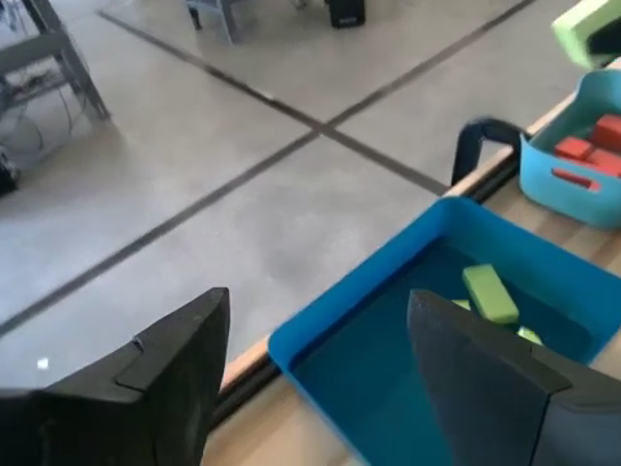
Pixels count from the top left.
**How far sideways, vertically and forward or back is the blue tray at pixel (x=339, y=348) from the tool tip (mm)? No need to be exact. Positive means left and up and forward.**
(-39, -187, 252)

